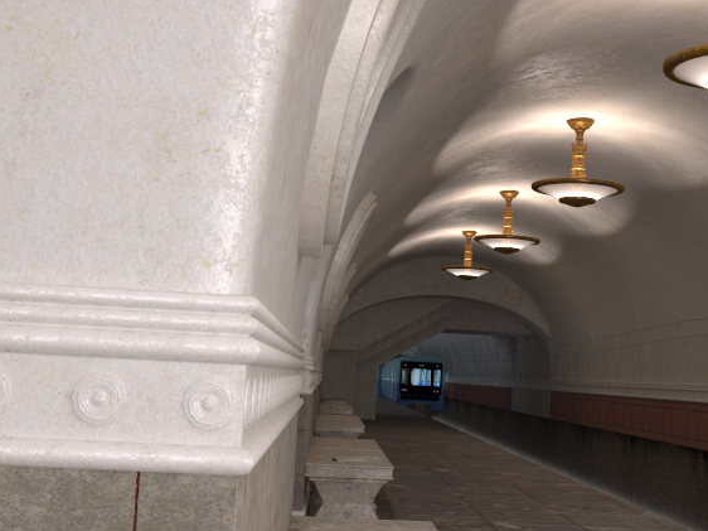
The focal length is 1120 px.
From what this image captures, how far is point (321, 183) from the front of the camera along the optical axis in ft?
9.71

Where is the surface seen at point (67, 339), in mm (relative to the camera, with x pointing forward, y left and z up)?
(1631, 410, -107)

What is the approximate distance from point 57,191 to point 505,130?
10.8 meters

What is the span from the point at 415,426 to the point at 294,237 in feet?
75.1

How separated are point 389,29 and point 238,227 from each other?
7.42 feet

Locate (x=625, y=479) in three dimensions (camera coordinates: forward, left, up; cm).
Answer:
(2023, -499, -394)

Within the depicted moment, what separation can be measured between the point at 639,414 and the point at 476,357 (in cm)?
2105

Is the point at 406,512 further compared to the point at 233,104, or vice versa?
the point at 406,512

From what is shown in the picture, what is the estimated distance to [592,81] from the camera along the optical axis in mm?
10478

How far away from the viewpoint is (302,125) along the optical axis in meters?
2.41

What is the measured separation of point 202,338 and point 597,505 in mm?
9494

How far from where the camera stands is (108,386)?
1.64m

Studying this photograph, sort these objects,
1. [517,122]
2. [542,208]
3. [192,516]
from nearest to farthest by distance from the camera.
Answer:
1. [192,516]
2. [517,122]
3. [542,208]

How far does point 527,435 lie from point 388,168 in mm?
22241

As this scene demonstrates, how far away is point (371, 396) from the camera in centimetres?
2852

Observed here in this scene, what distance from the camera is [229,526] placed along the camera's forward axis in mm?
1632

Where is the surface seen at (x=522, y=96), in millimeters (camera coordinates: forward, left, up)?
(10595, -1604, 1608)

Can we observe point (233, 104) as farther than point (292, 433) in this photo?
No

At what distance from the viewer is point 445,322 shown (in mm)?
28741

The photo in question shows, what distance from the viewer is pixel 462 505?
10011mm

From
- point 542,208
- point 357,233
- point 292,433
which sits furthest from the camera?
point 542,208

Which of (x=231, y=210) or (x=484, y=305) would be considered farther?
(x=484, y=305)

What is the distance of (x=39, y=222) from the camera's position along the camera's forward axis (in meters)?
1.67
